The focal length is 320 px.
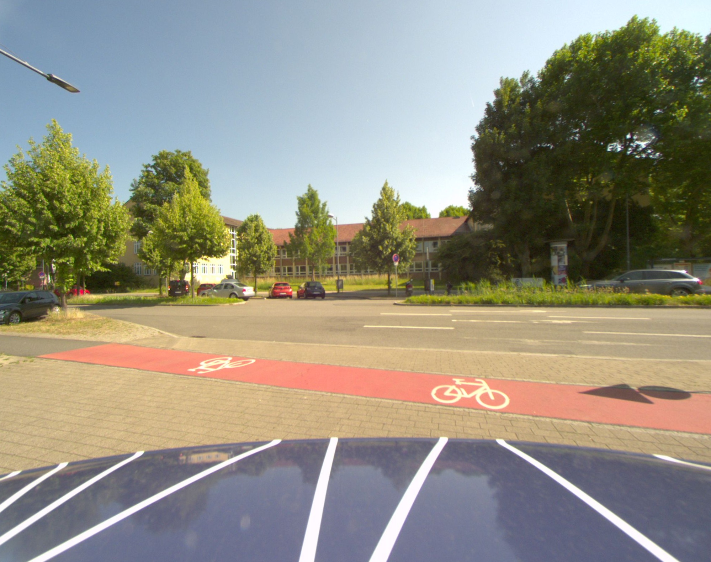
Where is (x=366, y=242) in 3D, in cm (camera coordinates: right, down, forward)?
(72, -279, 2338)

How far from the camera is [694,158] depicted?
85.9ft

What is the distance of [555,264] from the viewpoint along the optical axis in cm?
2962

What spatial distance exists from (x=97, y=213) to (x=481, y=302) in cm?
1796

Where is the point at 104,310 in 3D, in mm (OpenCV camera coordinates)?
(-15316, 1798, 18705)

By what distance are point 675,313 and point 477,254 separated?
24242mm

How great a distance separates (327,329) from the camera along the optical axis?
11.5 meters

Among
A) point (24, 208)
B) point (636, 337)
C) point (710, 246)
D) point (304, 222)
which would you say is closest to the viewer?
point (636, 337)

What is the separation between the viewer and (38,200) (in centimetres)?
1153

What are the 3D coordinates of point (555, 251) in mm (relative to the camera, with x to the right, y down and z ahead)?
(17373, -2588, 29640)

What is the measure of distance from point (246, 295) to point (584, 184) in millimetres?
32077

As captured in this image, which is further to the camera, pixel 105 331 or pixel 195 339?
pixel 105 331

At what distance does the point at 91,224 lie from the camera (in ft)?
42.6

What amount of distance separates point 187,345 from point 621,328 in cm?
1285

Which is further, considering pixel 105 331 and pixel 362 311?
pixel 362 311

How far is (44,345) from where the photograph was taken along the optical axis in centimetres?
892

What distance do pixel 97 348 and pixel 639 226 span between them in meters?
44.3

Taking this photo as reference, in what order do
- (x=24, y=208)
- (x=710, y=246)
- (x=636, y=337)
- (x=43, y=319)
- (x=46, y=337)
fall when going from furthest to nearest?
1. (x=710, y=246)
2. (x=43, y=319)
3. (x=24, y=208)
4. (x=46, y=337)
5. (x=636, y=337)

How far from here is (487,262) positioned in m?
34.9

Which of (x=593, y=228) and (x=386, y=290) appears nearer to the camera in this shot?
(x=386, y=290)

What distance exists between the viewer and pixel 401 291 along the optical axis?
3041 centimetres

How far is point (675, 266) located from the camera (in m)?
23.1

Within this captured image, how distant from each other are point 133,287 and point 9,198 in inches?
1462
